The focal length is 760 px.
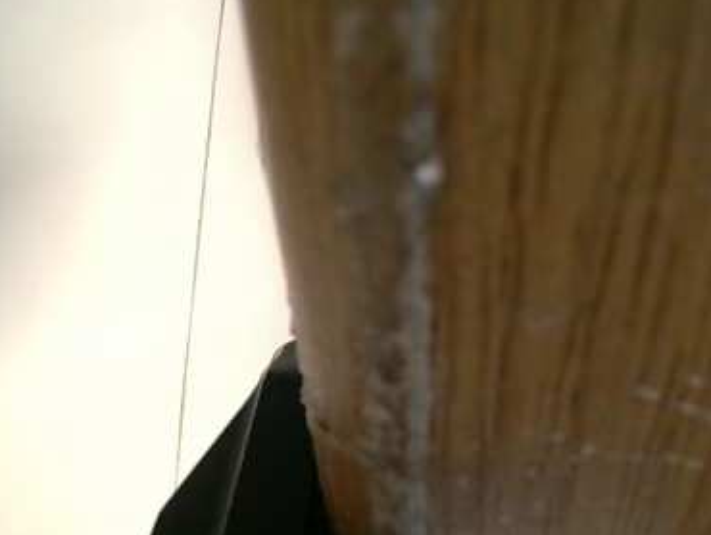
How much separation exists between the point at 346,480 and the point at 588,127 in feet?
0.100

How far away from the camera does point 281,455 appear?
0.066m

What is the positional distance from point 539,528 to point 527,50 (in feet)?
0.110

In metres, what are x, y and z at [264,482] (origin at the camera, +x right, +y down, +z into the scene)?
(-0.008, 0.018, 0.064)

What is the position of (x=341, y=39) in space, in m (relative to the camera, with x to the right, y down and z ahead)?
(-0.001, -0.011, 0.037)

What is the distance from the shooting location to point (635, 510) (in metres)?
0.051

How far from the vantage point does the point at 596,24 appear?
35 mm

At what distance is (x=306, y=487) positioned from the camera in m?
0.062

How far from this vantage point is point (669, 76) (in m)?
0.036

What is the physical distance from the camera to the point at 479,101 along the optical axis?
0.038 metres

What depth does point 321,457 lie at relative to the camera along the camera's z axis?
0.057m

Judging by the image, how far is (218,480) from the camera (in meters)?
0.065

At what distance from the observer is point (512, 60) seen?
0.119ft

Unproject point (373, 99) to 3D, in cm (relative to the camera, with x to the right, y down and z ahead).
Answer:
(0.1, -0.8, 3.8)
